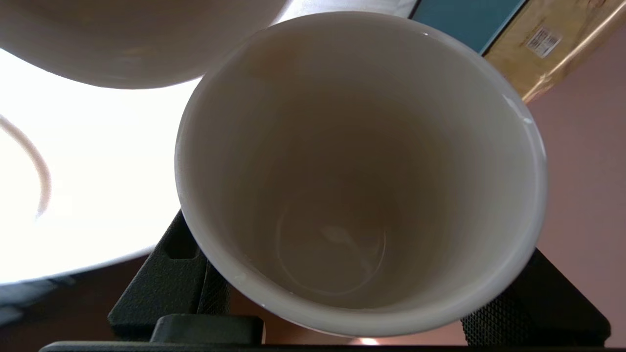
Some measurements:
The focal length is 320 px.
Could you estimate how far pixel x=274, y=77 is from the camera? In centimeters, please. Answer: I'd say 9.3 cm.
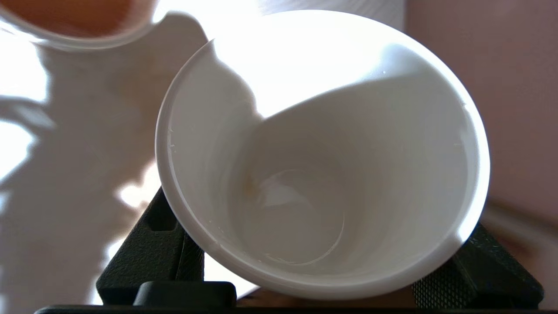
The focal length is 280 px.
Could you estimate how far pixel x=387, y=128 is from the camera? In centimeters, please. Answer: I'd say 10.3 cm.
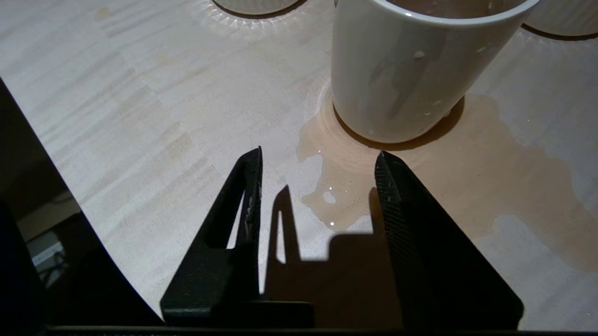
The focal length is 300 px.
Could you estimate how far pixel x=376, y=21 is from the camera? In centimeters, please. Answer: I'd say 10.3 cm.
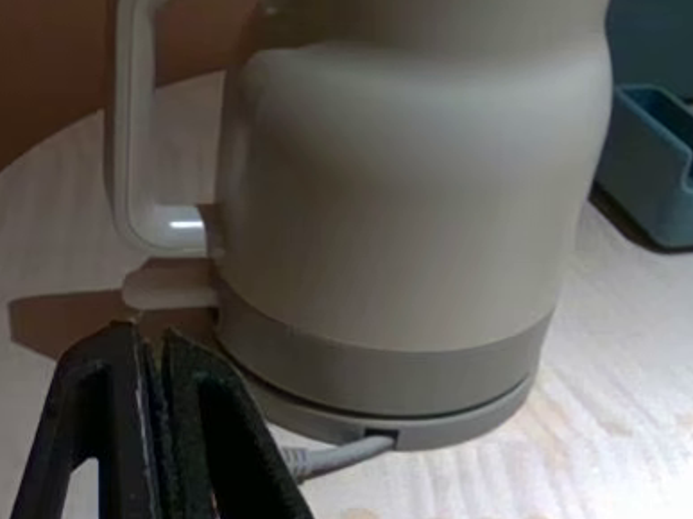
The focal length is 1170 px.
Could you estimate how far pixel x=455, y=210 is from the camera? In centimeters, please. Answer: I'd say 42.7 cm.
